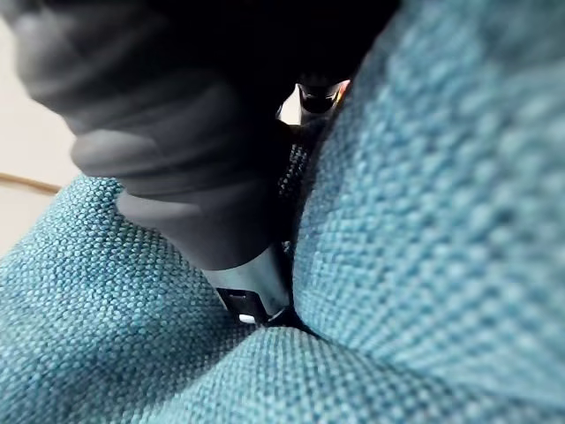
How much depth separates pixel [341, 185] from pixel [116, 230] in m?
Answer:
0.026 m
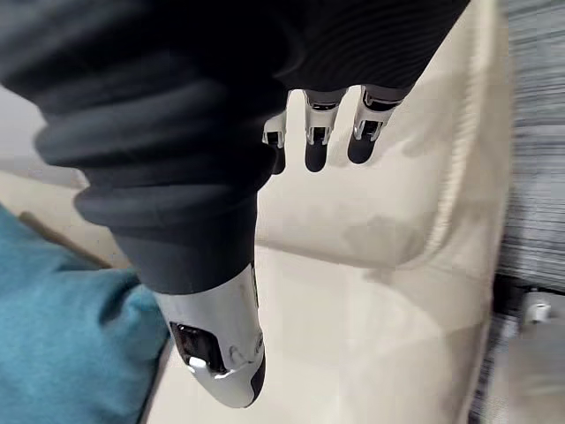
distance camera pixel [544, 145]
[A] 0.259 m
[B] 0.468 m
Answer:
B
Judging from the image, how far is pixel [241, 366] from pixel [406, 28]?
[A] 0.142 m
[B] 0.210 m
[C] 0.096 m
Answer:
C
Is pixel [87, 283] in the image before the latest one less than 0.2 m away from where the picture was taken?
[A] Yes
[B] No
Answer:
A
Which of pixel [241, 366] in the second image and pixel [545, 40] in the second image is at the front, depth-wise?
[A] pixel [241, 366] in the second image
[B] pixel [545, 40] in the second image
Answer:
A
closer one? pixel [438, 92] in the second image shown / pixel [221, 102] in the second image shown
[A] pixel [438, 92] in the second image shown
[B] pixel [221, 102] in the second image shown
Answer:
B
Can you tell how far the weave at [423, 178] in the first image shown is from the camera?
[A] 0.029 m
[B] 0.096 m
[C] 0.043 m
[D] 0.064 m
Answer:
C
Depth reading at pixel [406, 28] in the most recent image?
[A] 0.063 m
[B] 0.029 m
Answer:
A
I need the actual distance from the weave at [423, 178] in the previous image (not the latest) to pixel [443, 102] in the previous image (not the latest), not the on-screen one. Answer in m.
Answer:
0.011 m
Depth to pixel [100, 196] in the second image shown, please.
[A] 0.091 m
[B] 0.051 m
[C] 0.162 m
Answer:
B
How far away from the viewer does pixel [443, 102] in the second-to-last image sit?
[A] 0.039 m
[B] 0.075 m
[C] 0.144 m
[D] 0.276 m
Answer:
A
